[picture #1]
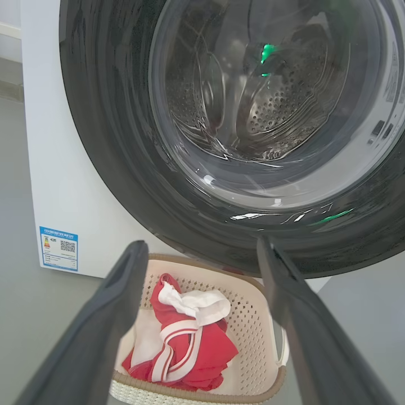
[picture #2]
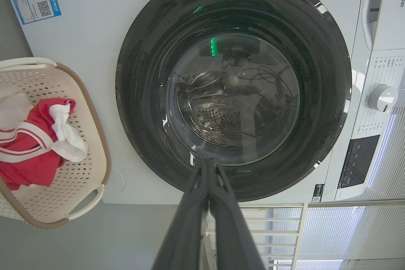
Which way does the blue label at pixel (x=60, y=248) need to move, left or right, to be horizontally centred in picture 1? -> right
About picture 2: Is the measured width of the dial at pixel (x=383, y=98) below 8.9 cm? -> yes
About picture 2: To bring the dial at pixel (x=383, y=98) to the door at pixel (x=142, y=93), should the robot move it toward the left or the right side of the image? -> left
